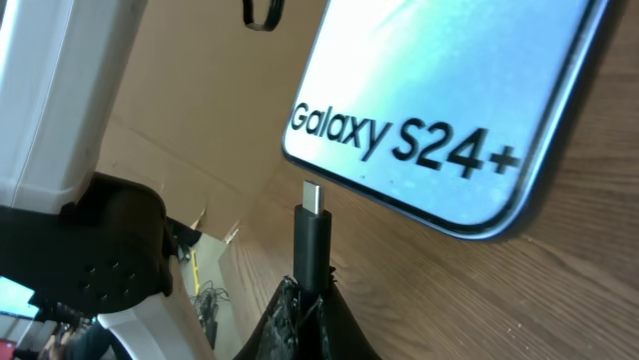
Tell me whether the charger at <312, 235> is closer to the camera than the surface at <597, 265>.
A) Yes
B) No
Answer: A)
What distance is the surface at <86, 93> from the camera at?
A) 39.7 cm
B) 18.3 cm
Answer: B)
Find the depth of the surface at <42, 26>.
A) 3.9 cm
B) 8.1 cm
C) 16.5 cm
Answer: C)
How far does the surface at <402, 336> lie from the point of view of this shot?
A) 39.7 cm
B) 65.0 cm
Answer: A)
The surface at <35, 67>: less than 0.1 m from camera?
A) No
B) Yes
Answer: A)
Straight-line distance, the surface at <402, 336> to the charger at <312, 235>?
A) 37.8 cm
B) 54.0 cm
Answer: A)
